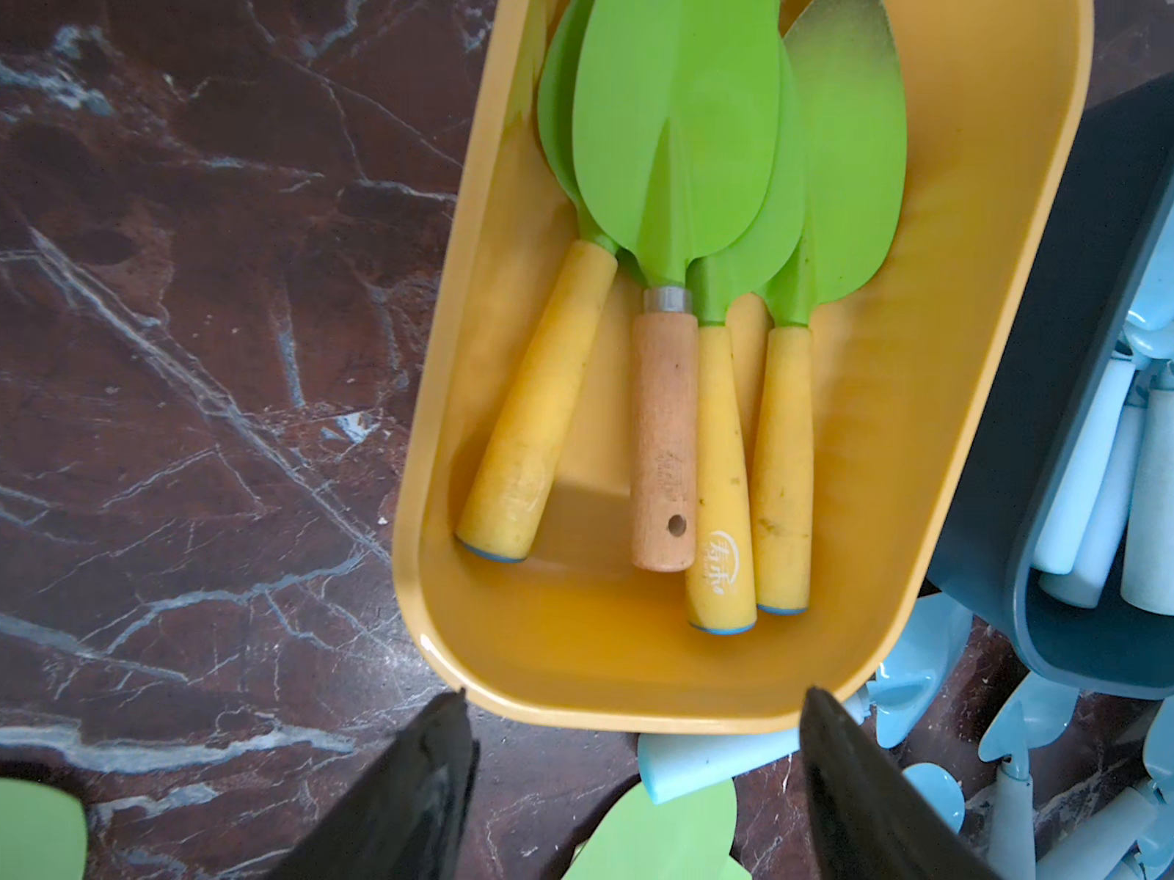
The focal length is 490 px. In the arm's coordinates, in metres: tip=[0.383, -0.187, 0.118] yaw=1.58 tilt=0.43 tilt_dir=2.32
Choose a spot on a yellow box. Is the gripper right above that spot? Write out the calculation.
Yellow box: at (406, 494)
Spot straight below the gripper: (549, 529)
Offset right in the picture ≈ -0.041 m
Offset up in the picture ≈ 0.034 m
Picture right, in the arm's axes = (cos(yaw), sin(yaw)) = (cos(1.58), sin(1.58)) = (-0.009, 1.000)
Picture up, in the arm's axes = (-sin(yaw), cos(yaw)) = (-1.000, -0.009)
Move = offset right * picture right + offset up * picture up = -0.041 * (-0.009, 1.000) + 0.034 * (-1.000, -0.009) = (-0.034, -0.041) m
Goal = tip + move = (0.383, -0.187) + (-0.034, -0.041) = (0.349, -0.228) m
Length of the move = sqrt((-0.034)^2 + (-0.041)^2) = 0.053 m
Lined up (within 0.02 m)? 0.053 >= 0.02, so no
